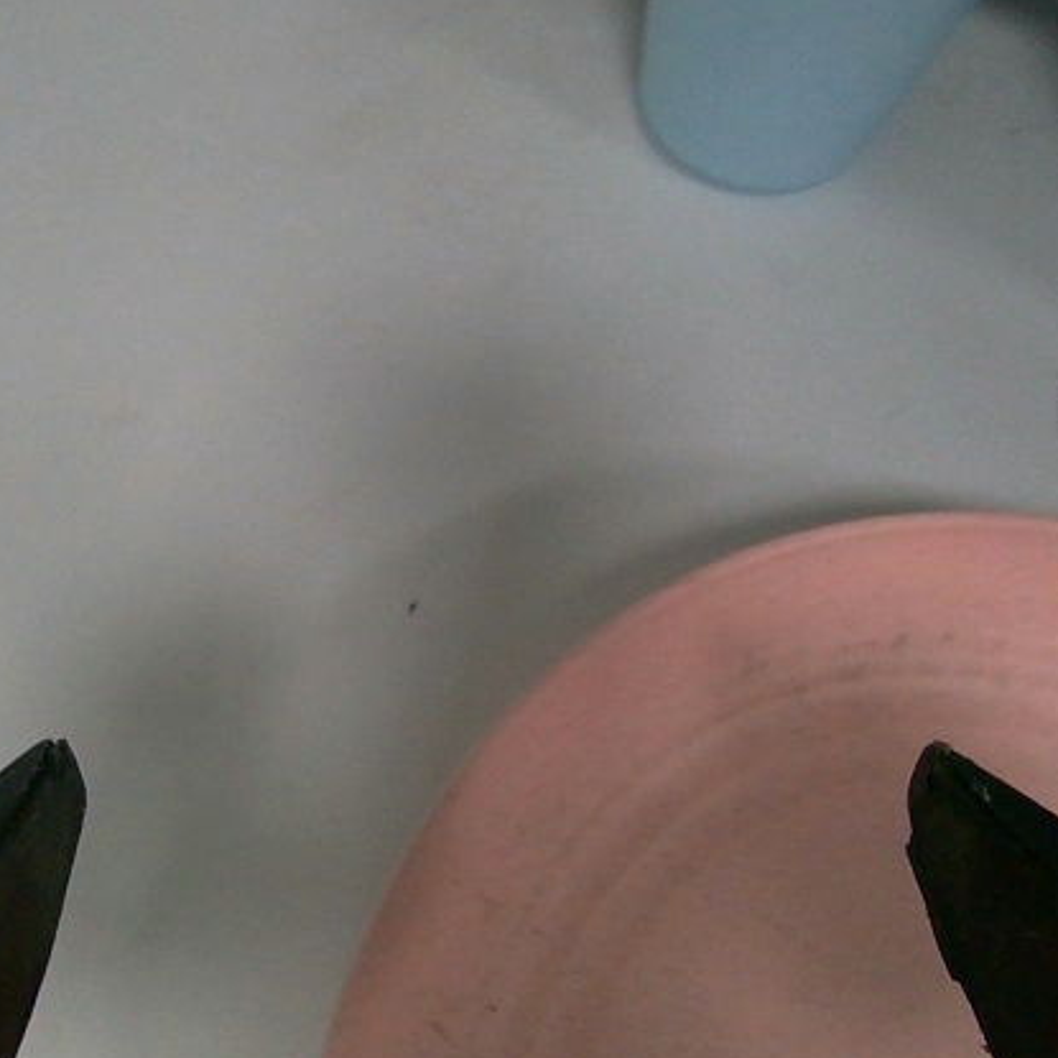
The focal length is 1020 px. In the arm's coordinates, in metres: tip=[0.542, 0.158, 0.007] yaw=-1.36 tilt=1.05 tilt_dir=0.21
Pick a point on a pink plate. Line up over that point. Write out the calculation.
Pink plate: at (651, 924)
Where the gripper would land: (426, 880)
Gap right in the picture ≈ 0.038 m
Gap up in the picture ≈ -0.003 m
Picture right, in the arm's axes = (cos(yaw), sin(yaw)) = (cos(-1.36), sin(-1.36)) = (0.209, -0.978)
Picture up, in the arm's axes = (-sin(yaw), cos(yaw)) = (0.978, 0.209)
Move = gap right × picture right + gap up × picture up = 0.038 × (0.209, -0.978) + (-0.003) × (0.978, 0.209) = (0.005, -0.038) m
New position = tip + move = (0.542, 0.158) + (0.005, -0.038) = (0.547, 0.120) m
Length of the move = √(0.005² + (-0.038)²) = 0.038 m
Already lined up (within 0.02 m)? 0.038 ≥ 0.02, so no
